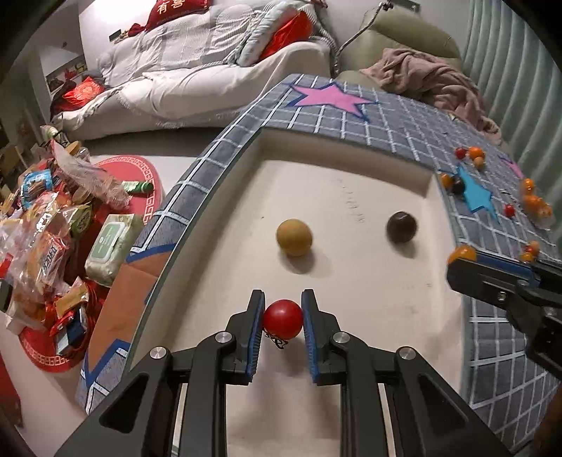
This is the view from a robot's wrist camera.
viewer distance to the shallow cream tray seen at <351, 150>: 8.5 inches.
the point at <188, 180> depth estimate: 8.1 inches.
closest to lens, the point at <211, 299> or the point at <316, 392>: The point at <316, 392>.
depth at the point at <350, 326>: 5.3 inches.
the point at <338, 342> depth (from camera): 3.0 inches.
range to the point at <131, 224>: 14.1 inches.
